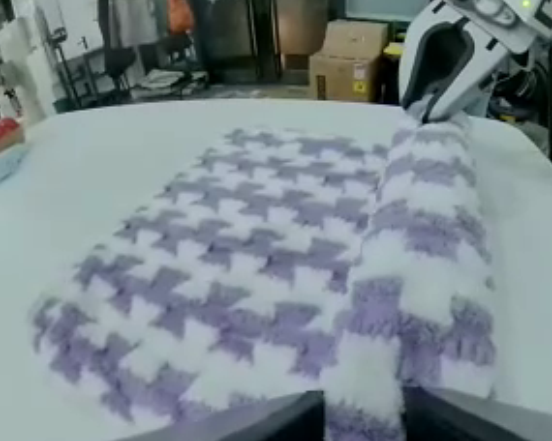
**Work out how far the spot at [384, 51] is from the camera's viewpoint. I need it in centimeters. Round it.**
About 237 cm.

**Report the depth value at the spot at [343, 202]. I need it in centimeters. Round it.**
25 cm.

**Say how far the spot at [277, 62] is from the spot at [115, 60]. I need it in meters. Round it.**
I'd say 1.97 m.

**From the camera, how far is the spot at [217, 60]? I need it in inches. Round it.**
The depth is 146 in.

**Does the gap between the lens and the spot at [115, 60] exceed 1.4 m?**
yep

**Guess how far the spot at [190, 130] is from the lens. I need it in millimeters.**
Close to 444 mm.

